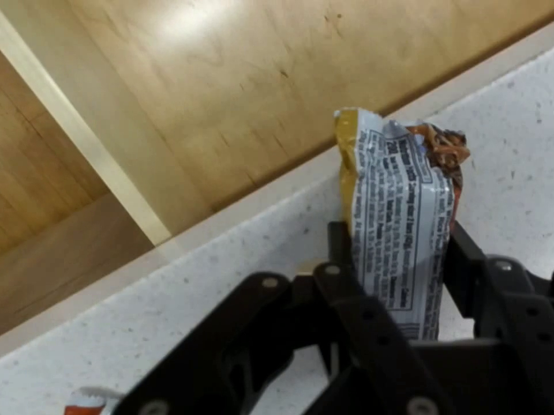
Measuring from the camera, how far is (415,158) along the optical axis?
14.5 centimetres

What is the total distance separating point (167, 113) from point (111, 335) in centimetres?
17.4

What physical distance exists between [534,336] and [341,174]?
0.087 m

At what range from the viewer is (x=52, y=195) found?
1.088 m

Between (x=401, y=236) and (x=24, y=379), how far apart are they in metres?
0.190

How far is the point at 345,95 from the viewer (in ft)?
1.032

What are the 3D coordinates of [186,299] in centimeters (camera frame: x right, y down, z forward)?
(-4.1, 4.2, 19.8)

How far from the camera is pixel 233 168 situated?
335 mm

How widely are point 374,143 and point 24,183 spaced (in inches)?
44.40

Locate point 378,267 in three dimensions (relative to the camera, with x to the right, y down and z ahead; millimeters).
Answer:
(37, 22, 150)

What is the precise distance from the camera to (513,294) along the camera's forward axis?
3.86 inches

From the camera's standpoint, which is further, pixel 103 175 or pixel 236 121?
pixel 236 121

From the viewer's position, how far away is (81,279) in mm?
400

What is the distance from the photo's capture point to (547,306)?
3.62 inches

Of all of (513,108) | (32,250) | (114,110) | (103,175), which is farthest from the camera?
(32,250)

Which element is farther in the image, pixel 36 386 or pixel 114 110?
pixel 114 110

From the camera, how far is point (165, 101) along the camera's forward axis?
1.042 feet

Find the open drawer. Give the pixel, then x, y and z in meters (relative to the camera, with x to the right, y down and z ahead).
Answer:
[261, 75], at (-0.011, -0.097, 0.310)
